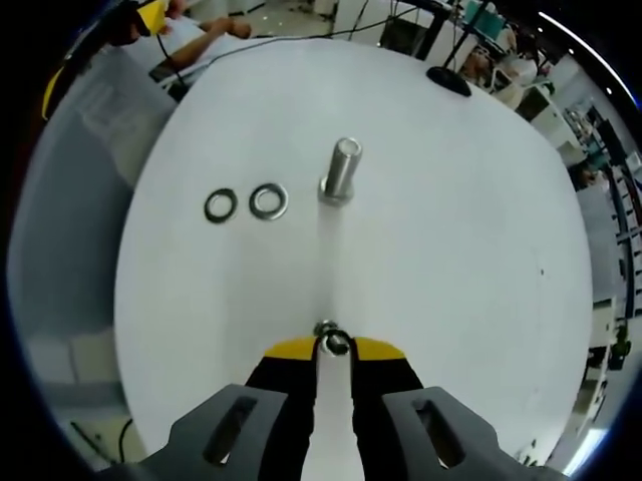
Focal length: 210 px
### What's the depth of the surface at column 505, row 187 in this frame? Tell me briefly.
Measured from the camera, the surface at column 505, row 187 is 23.7 centimeters away.

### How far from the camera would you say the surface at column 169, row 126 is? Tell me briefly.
From the viewpoint of this photo, the surface at column 169, row 126 is 19.0 centimeters away.

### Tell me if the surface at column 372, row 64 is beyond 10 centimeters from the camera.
yes

